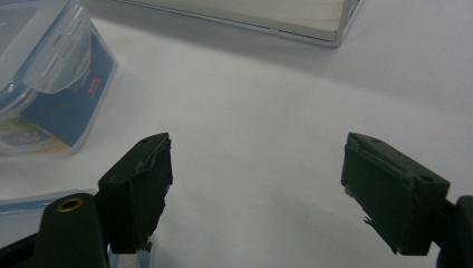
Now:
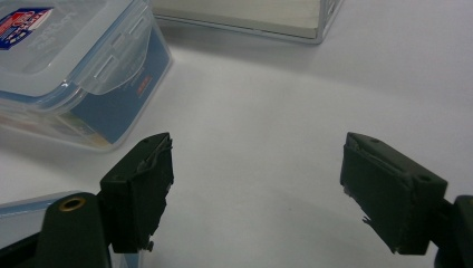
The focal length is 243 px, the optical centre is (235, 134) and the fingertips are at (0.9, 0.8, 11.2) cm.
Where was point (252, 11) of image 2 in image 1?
[268, 10]
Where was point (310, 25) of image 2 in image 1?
[330, 27]
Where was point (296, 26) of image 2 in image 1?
[315, 27]
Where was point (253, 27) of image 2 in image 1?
[269, 26]
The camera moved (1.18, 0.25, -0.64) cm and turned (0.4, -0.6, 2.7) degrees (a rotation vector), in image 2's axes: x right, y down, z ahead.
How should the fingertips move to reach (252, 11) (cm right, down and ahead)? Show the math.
In image 1: (268, 10)
Lens distortion: small
Without the rotation = (268, 10) rotated by (-0.4, 0.6, -2.7) degrees = (265, 10)
Parallax in x = 265 - 252 = 13 px
Pixels from centre = 265 - 235 = 30 px
Depth = (focal length * move right - pixels from centre * move ahead) / parallax = (243 * 1.18 - 30 * (-0.64)) / 13 = (286.74 - (-19.2)) / 13 = 305.94 / 13 = 23.5 cm
Right of the camera = (x - centre x) * depth / focal length = (252 - 235) * 23.5 / 243 = 1.6 cm
Down from the camera = (y - centre y) * depth / focal length = (11 - 134) * 23.5 / 243 = -11.9 cm
Offset = (right, down, depth) - fingertips = (1.6, -11.9, 23.5) - (0.9, 0.8, 11.2) = (0.7, -12.7, 12.3) cm
Is that point where the fingertips would close? no
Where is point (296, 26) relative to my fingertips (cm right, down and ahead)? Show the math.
In image 1: (315, 27)
Lens distortion: small
Without the rotation = (315, 27) rotated by (-0.4, 0.6, -2.7) degrees = (312, 25)
Parallax in x = 312 - 296 = 16 px
Pixels from centre = 312 - 235 = 77 px
Depth = (focal length * move right - pixels from centre * move ahead) / parallax = (243 * 1.18 - 77 * (-0.64)) / 16 = (286.74 - (-49.28)) / 16 = 336.02 / 16 = 21.0 cm
Right of the camera = (x - centre x) * depth / focal length = (296 - 235) * 21.0 / 243 = 5.3 cm
Down from the camera = (y - centre y) * depth / focal length = (26 - 134) * 21.0 / 243 = -9.3 cm
Offset = (right, down, depth) - fingertips = (5.3, -9.3, 21.0) - (0.9, 0.8, 11.2) = (4.4, -10.1, 9.8) cm
Is that point where the fingertips would close? no
